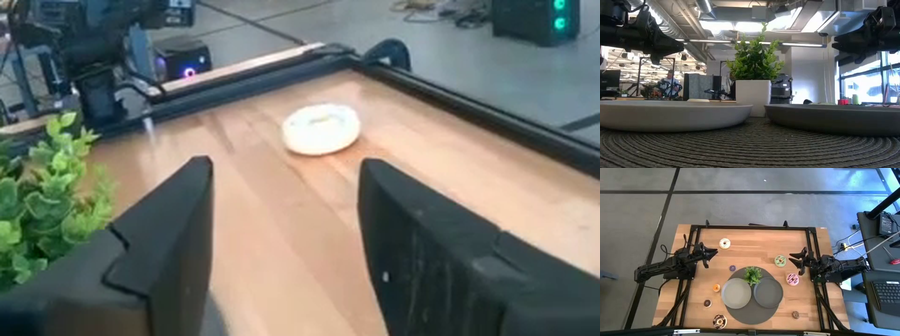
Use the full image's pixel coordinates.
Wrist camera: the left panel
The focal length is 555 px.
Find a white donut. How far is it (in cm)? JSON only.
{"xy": [323, 127], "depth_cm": 57.1}
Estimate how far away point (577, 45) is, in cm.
336.5
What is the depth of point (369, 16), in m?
4.886
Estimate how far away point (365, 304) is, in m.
0.351
